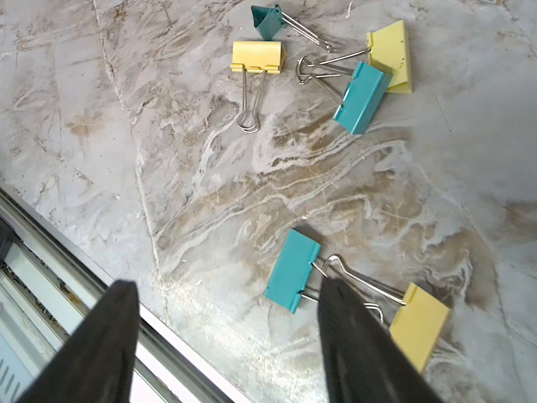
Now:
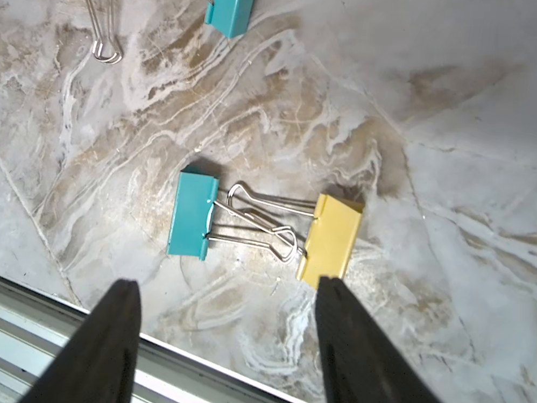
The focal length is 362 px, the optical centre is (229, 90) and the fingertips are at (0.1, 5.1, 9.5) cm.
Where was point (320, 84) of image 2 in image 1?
[422, 190]
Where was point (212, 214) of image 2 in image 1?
[309, 275]
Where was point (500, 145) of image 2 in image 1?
out of view
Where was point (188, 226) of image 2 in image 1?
[285, 280]
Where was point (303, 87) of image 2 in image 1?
[406, 188]
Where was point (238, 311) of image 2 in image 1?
[313, 378]
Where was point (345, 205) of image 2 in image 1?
[433, 300]
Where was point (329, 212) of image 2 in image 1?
[417, 302]
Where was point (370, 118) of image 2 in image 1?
[465, 230]
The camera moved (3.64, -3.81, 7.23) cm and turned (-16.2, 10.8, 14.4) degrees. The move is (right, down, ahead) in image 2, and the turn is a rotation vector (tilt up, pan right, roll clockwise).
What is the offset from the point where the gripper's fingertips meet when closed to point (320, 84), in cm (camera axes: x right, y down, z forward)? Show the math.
Same point in image 1: (422, 190)
Lens distortion: small, but non-square pixels can throw off triangulation
Depth ~ 22.0 cm
Right of the camera = (x - centre x) * depth / focal length = (320 - 229) * 22.0 / 362 = 5.5 cm
Down from the camera = (y - centre y) * depth / focal length = (84 - 90) * 22.0 / 362 = -0.4 cm
From the fingertips = (right, down, depth) - fingertips = (5.5, -0.4, 22.0) - (0.1, 5.1, 9.5) = (5.4, -5.5, 12.5) cm
Would closing now pinch that exact spot? no
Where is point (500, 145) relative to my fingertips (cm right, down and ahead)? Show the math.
Same point in image 1: out of view, so can't triangulate
Depth ~ 19.3 cm
Right of the camera ~ 14.5 cm
Down from the camera ~ 2.7 cm
From the fingertips = (right, down, depth) - fingertips = (14.5, 2.7, 19.3) - (0.1, 5.1, 9.5) = (14.4, -2.4, 9.8) cm
Would closing now pinch that exact spot? no
